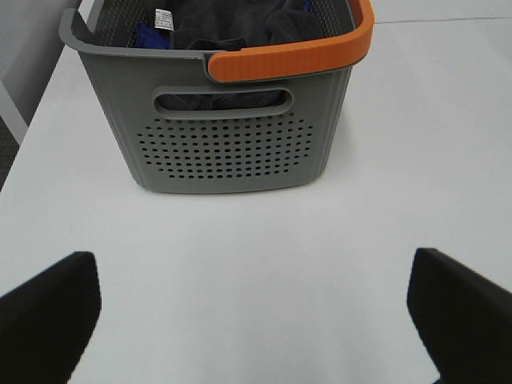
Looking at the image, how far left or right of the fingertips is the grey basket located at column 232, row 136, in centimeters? 1.7 cm to the left
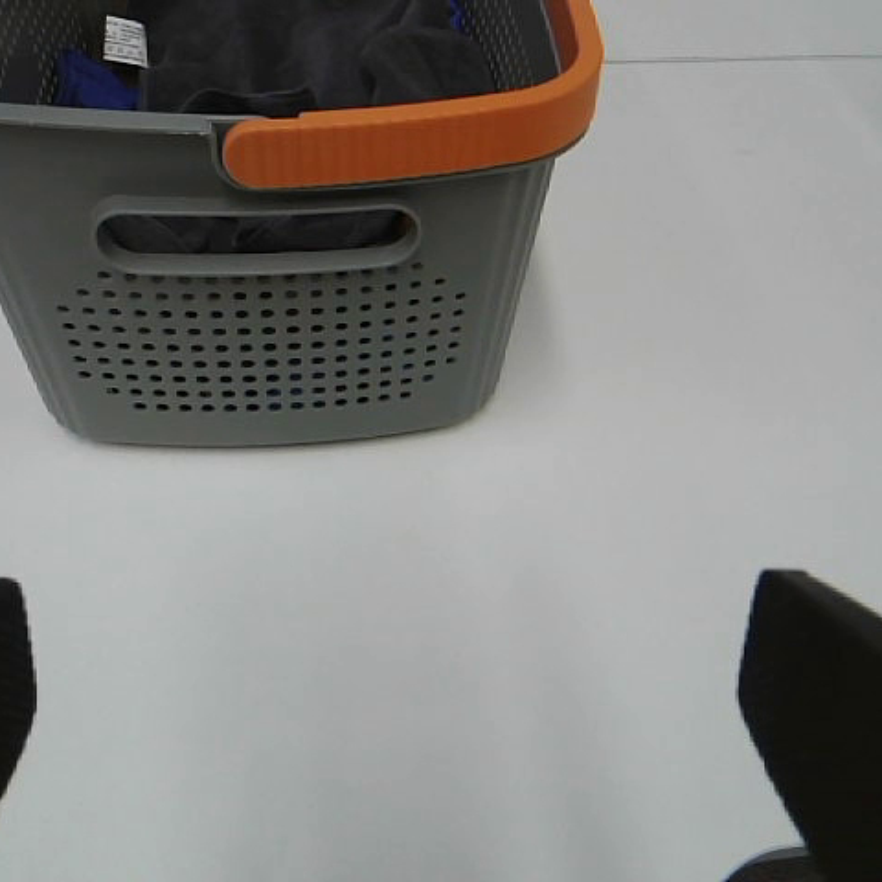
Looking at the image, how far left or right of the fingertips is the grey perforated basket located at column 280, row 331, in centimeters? 4.1 cm to the left
